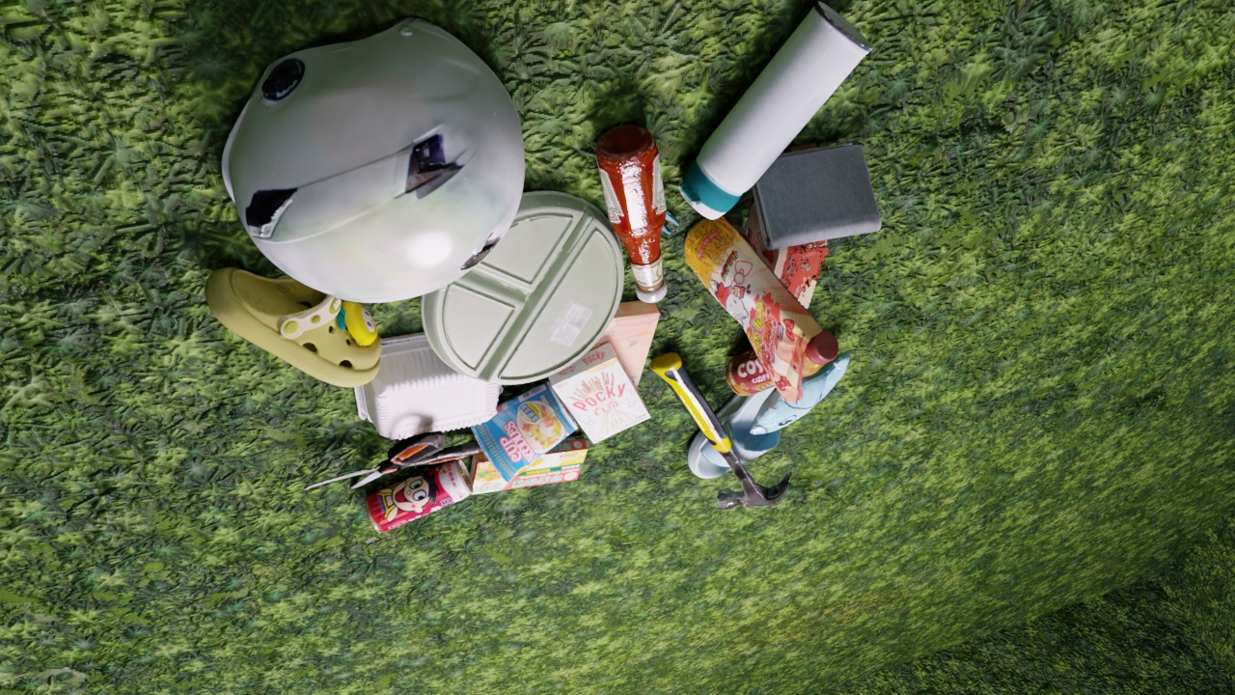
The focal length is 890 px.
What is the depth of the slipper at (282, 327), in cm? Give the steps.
Edge pixels: (205, 291), (380, 356)
Physical size parallel to the image plane ≈ 17.9 cm
Apparent size = √((380 - 205)² + (356 - 291)²) = 187 px
Distance = focal length · physical size / apparent size = 890 · 17.9 / 187 = 85.2 cm
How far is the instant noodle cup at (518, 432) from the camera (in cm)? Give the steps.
Edge pixels: (487, 457), (559, 400)
Physical size parallel to the image plane ≈ 11.5 cm
Apparent size = √((559 - 487)² + (457 - 400)²) = 92 px
Distance = focal length · physical size / apparent size = 890 · 11.5 / 92 = 111.2 cm
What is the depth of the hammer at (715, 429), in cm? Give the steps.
Edge pixels: (650, 363), (779, 500)
Physical size parallel to the image plane ≈ 26.1 cm
Apparent size = √((779 - 650)² + (500 - 363)²) = 188 px
Distance = focal length · physical size / apparent size = 890 · 26.1 / 188 = 123.6 cm
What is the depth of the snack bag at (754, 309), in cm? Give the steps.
Edge pixels: (688, 232), (803, 394)
Physical size parallel to the image plane ≈ 21.4 cm
Apparent size = √((803 - 688)² + (394 - 232)²) = 199 px
Distance = focal length · physical size / apparent size = 890 · 21.4 / 199 = 95.7 cm
